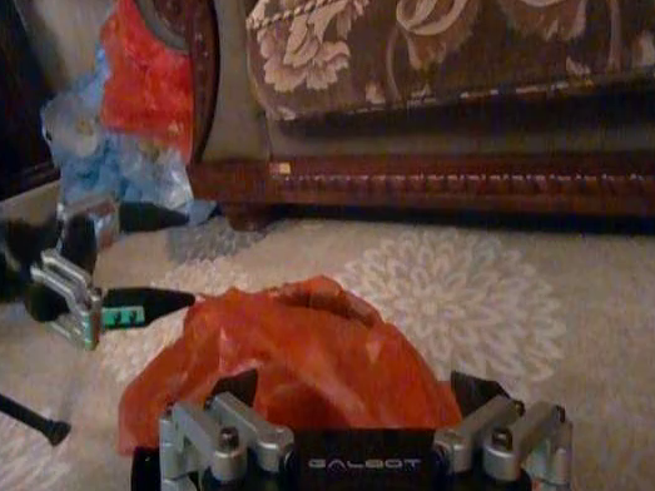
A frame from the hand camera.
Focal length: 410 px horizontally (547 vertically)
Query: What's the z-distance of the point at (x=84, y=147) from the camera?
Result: Around 1178 millimetres.
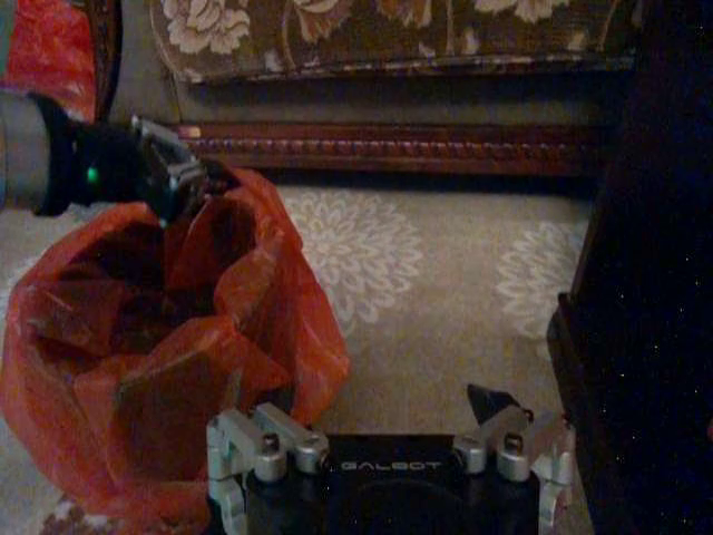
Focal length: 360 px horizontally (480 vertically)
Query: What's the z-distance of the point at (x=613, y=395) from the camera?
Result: Around 446 millimetres.
